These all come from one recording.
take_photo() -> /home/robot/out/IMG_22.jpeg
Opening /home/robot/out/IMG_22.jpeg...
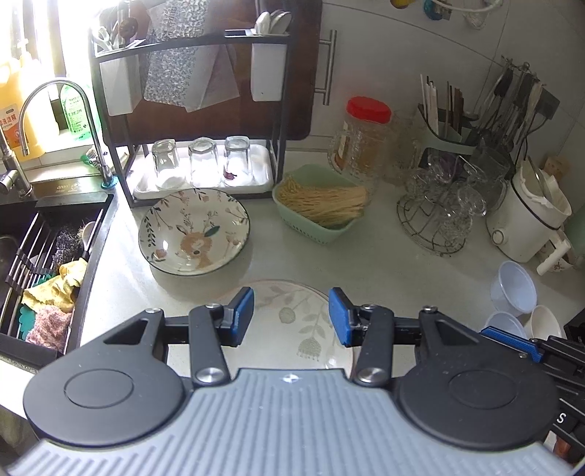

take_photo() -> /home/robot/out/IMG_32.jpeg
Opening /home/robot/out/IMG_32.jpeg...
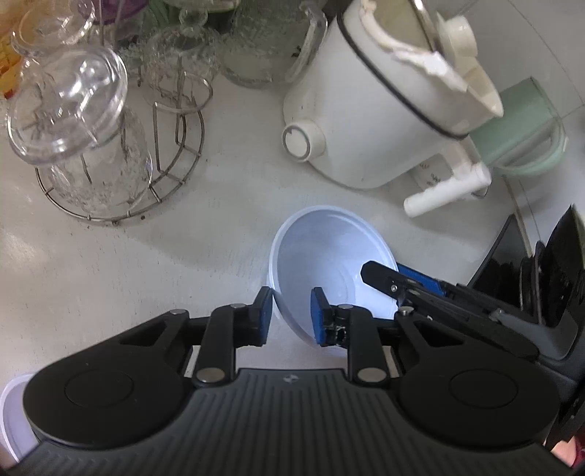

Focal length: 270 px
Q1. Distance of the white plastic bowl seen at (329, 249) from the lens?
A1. roughly 22.1 centimetres

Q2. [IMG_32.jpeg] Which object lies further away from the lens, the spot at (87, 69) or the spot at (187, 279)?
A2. the spot at (187, 279)

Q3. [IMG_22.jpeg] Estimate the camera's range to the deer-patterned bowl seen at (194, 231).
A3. roughly 43.9 centimetres

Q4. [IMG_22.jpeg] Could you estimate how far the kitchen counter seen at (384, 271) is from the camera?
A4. roughly 43.8 centimetres

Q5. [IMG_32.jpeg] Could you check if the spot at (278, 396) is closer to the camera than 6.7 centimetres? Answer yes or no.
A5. yes

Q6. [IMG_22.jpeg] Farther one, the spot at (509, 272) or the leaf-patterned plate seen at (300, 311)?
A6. the spot at (509, 272)

